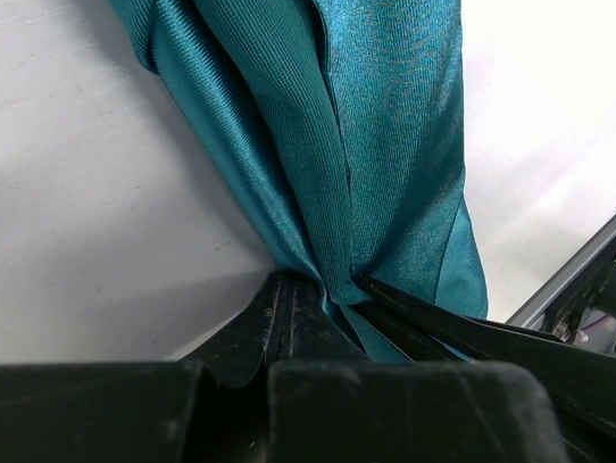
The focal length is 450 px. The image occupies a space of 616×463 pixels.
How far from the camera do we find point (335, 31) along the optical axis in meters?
0.110

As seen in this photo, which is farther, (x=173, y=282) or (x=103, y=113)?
(x=173, y=282)

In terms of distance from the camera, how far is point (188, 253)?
12.4 cm

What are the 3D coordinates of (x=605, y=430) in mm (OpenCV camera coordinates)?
(65, 44, 97)

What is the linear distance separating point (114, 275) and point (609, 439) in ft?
0.396

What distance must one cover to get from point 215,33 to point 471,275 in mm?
157

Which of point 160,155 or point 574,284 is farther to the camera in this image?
point 574,284

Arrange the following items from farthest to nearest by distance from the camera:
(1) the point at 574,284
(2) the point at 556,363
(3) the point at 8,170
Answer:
(1) the point at 574,284
(2) the point at 556,363
(3) the point at 8,170

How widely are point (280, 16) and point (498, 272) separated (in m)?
0.244

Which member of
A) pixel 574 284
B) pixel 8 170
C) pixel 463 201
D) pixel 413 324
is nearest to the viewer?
pixel 8 170

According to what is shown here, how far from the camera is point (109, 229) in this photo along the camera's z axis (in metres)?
0.106

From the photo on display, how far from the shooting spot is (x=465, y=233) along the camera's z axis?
0.627ft

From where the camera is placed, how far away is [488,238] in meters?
0.251

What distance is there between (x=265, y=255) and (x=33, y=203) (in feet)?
0.225

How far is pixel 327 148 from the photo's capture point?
0.371 ft

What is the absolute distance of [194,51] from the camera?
0.089 m

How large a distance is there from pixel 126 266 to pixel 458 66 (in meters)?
0.115

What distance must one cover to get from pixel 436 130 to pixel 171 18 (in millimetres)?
92

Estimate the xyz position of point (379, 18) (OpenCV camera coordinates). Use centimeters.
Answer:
(1.9, -5.6, 11.7)

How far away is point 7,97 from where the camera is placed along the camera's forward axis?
0.081 m

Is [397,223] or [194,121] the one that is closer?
[194,121]

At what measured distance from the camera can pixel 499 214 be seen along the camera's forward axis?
9.71 inches

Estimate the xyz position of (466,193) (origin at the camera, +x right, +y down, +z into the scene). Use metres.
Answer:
(0.075, -0.018, 0.211)
